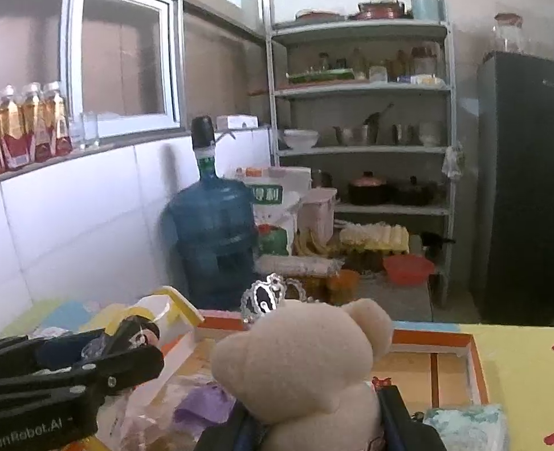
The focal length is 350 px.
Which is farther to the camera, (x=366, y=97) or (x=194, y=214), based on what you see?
(x=366, y=97)

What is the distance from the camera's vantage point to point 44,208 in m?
0.644

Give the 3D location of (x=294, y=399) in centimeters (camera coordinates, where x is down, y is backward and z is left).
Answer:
(4.6, -8.6, -0.4)

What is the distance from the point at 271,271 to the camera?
105.1cm

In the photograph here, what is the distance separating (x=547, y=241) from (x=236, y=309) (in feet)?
5.151

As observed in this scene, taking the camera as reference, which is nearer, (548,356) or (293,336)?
(293,336)

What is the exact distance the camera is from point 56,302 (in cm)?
56.2

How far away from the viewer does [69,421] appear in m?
0.097

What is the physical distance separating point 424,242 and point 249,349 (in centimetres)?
189.8

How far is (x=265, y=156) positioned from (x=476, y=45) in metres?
1.478

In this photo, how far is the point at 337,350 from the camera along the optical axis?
93 millimetres

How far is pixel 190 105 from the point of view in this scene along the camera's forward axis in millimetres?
1460

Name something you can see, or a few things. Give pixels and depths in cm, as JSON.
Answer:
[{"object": "colourful table cover", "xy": [553, 391], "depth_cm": 21.3}, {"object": "beige teddy bear", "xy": [308, 362], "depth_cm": 9.1}]

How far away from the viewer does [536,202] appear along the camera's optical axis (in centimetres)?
140.2

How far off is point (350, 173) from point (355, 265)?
996mm

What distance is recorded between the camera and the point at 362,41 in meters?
1.938

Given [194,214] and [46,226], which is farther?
[194,214]

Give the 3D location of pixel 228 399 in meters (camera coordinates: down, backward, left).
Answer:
(0.103, -0.192, 0.032)
